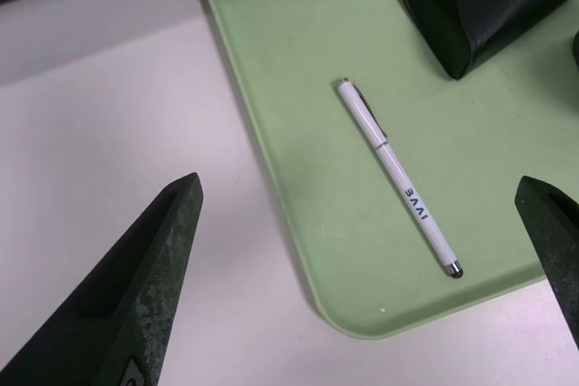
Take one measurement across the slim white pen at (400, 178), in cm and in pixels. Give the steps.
True size ≈ 13.8 cm
Opposite edges: (341, 80), (460, 277)
Size in the image = √((460 - 341)² + (277 - 80)²) = 230 px
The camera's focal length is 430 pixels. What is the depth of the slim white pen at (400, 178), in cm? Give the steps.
Depth = focal length × true size / size in the image = 430 × 13.8 / 230 = 25.8 cm
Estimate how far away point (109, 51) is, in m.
0.267
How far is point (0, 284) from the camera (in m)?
0.262
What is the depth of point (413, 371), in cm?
26.0
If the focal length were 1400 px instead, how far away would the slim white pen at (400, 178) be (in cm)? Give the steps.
Depth = focal length × true size / size in the image = 1400 × 13.8 / 230 = 84.0 cm
